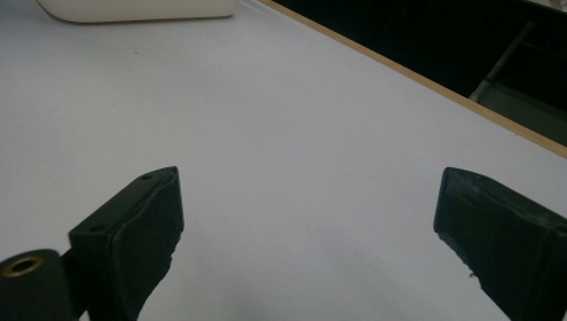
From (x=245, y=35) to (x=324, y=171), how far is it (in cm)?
26.3

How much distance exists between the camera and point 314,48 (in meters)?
0.41

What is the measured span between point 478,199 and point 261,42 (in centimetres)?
36.5

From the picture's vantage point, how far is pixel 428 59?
1.55m

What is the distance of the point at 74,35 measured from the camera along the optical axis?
29.6 centimetres

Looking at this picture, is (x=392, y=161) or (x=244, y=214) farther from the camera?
(x=392, y=161)

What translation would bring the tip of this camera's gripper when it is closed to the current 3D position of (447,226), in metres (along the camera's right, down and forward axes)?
(0.039, 0.013, -0.027)

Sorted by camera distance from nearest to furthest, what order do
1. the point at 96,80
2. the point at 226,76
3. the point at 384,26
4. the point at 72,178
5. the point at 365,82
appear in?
the point at 72,178, the point at 96,80, the point at 226,76, the point at 365,82, the point at 384,26

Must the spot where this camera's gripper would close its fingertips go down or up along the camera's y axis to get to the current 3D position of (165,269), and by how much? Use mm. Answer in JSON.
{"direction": "down", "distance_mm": 24}

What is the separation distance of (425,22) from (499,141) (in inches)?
55.11

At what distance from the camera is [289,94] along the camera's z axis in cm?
29.7

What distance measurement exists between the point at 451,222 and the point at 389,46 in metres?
1.62

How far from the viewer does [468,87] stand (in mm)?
1484

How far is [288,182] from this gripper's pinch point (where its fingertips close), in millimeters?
92

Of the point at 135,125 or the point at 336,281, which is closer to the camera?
the point at 336,281

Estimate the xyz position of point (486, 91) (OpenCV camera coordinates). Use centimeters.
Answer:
(100.8, -34.1, 143.2)

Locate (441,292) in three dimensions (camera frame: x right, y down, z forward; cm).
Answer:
(9.0, 7.5, 16.4)

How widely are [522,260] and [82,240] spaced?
9.2cm

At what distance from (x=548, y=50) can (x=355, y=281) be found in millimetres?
1665

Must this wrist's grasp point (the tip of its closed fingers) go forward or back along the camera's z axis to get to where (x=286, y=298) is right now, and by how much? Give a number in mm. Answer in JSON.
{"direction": "forward", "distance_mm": 31}

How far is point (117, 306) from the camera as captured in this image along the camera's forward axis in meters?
0.06

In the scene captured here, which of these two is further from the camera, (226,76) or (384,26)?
(384,26)

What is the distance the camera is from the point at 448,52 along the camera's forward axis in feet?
4.84

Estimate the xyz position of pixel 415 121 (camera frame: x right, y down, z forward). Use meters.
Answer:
(0.142, -0.042, 0.311)

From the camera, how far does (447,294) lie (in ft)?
0.53

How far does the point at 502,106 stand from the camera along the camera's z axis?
142.1cm

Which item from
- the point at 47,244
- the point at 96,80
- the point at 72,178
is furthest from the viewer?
the point at 96,80
